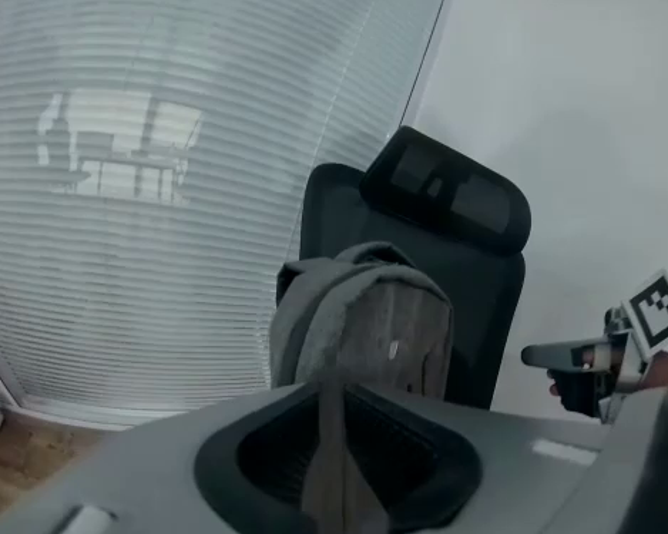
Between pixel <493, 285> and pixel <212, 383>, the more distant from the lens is pixel <212, 383>.
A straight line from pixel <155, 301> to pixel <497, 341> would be 0.73 m long.
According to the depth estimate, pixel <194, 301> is 0.39 m from the camera.
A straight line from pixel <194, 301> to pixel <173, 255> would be 0.10 m long.
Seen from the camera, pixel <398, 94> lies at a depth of 0.40 m.
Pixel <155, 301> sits 0.36 m from the camera.
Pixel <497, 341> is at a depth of 0.40 m.
